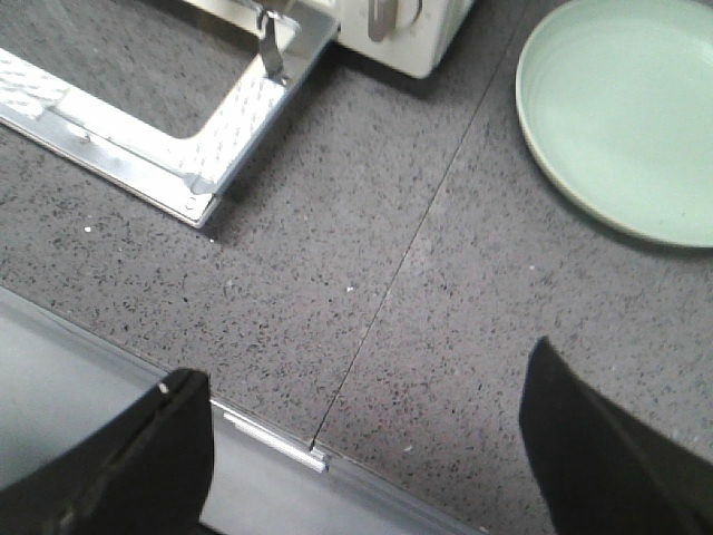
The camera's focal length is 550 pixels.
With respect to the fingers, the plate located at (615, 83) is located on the right.
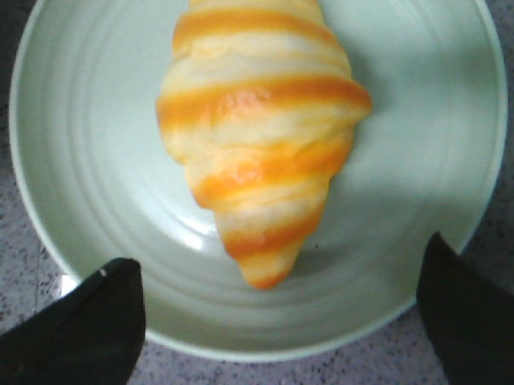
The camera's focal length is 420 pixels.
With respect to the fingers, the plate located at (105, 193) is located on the left.
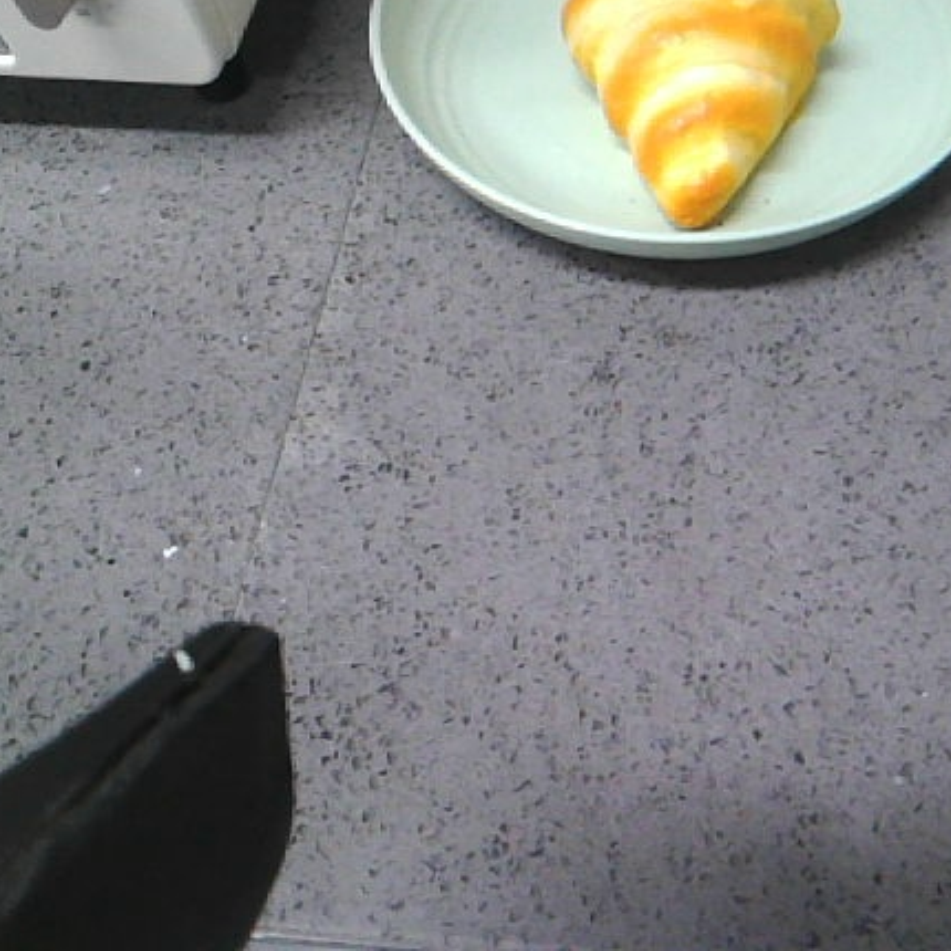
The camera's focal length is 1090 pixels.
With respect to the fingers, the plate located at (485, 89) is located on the left.
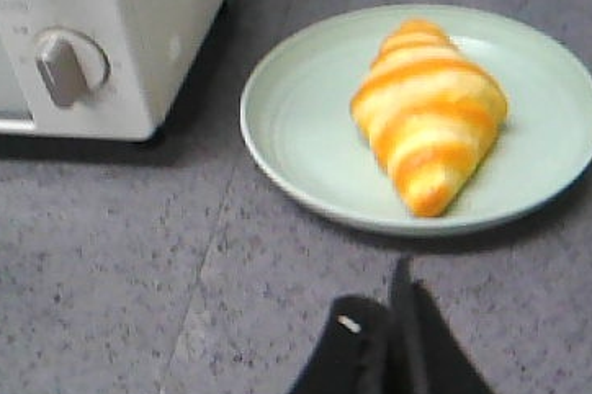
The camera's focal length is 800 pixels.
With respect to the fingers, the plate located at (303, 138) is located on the left.
